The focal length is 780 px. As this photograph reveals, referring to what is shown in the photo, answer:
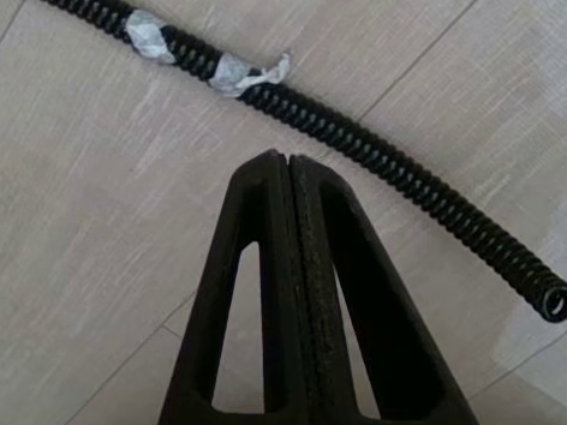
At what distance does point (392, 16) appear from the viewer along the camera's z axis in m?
0.426

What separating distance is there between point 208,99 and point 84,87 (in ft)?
0.262

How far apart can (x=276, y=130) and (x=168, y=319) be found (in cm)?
17.8

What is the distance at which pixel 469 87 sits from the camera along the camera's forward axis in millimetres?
440

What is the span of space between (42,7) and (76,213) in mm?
144

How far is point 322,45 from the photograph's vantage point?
440mm

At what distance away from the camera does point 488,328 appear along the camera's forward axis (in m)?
0.526

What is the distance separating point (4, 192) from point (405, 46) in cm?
29.1

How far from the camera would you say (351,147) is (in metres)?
0.451

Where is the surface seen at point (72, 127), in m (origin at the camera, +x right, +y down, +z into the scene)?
(-0.138, -0.055, 0.497)

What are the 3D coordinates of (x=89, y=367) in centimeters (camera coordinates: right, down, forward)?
(-15.5, 12.3, 60.4)

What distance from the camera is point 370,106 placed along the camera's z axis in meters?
0.455

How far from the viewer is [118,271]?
55.1cm

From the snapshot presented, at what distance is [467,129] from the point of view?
1.486 ft

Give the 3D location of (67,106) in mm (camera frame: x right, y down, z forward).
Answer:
(-139, -68, 489)

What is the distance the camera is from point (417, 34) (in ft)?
1.408

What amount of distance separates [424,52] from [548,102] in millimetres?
73

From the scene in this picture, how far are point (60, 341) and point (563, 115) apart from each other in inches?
15.49
